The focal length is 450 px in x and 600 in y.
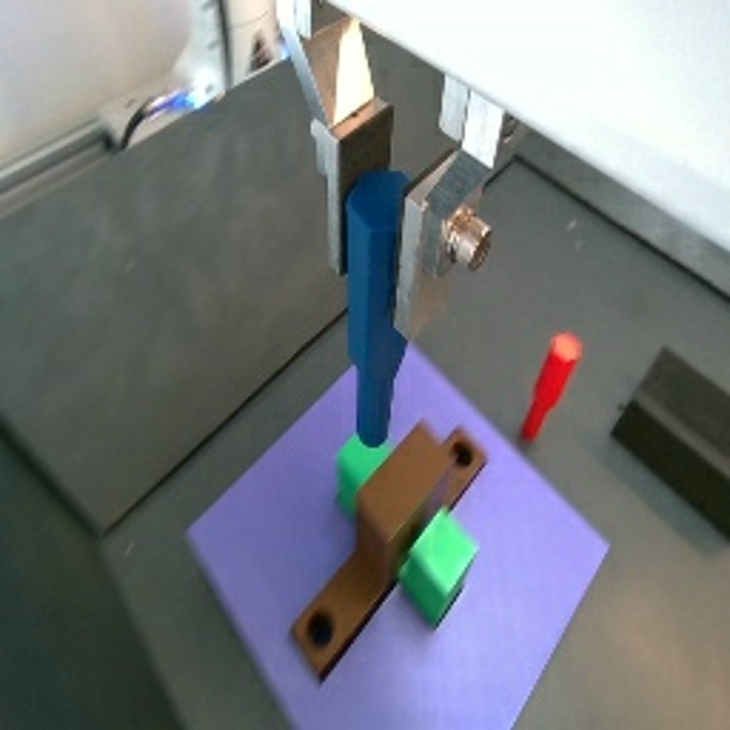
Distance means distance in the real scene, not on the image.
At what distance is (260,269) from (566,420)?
13.03 inches

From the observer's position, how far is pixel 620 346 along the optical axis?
0.497 meters

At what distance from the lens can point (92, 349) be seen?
1.248 feet

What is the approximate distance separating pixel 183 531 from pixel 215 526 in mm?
74

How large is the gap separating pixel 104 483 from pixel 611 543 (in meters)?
0.448

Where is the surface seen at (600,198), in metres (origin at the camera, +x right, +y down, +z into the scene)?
(0.329, -0.172, 0.598)

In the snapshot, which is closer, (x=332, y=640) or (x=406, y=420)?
(x=332, y=640)

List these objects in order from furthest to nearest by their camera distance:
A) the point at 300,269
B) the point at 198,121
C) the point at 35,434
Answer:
the point at 300,269 > the point at 198,121 > the point at 35,434

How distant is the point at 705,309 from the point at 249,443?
1.758ft

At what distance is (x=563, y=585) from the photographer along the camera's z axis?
1.055ft

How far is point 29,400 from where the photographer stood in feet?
1.176

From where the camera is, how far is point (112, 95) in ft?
2.625

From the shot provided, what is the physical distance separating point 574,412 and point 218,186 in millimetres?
395

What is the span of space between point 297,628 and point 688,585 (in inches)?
12.95

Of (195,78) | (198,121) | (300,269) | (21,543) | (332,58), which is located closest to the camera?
(332,58)

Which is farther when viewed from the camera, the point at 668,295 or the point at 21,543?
the point at 668,295

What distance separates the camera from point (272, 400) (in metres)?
0.462

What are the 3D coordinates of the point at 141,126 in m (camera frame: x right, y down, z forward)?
(-0.325, -0.274, 0.669)

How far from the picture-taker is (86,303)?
377mm

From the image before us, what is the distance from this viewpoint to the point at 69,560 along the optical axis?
33.7cm

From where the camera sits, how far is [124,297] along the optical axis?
392 millimetres

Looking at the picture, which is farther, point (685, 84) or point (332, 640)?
point (332, 640)

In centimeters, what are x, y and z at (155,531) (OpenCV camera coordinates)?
(-17.9, 10.9, 39.6)
